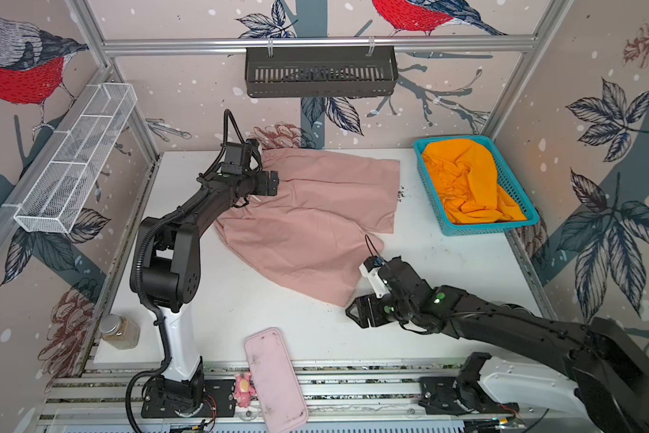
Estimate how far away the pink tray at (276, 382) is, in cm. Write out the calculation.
Edge pixels: (254, 388), (297, 376)
True span ≈ 9.6 cm
Span in pixels = √((297 - 254)² + (388 - 376)²) = 45 px
Focal length ≈ 340 px
Depth = focal length × true span / span in pixels = 340 × 9.6 / 45 = 72.5 cm
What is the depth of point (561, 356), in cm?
44.9
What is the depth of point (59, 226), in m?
0.644
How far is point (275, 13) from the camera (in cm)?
91.2
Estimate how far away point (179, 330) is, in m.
0.570
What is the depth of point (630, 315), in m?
0.679
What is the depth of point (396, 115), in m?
1.167
